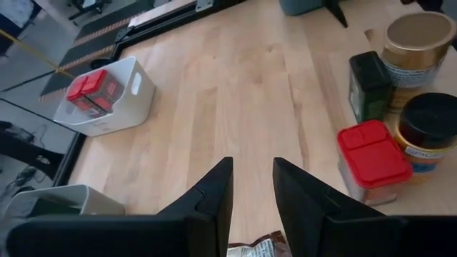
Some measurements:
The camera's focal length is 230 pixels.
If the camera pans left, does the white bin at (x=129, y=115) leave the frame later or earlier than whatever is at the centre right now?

later

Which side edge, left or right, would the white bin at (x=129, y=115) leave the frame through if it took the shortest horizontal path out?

left

